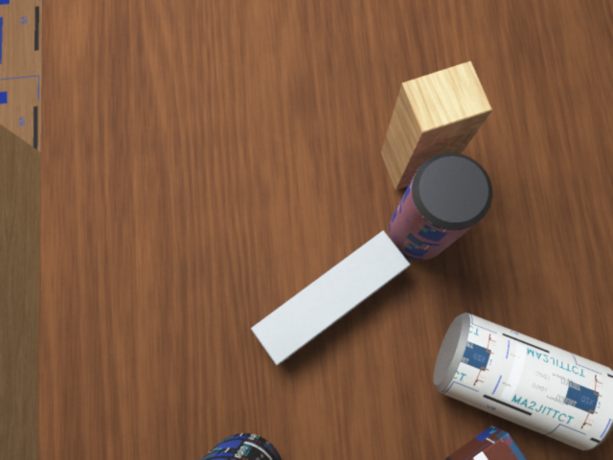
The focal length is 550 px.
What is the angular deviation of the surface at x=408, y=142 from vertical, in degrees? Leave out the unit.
0
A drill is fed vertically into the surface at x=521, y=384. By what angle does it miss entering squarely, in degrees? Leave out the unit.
11
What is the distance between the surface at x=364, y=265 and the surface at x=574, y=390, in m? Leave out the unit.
0.178
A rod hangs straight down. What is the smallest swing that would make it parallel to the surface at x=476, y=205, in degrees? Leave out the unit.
90
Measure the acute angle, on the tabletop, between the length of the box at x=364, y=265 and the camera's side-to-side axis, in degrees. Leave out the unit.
36
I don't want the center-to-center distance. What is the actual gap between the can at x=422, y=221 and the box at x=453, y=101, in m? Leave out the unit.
0.016
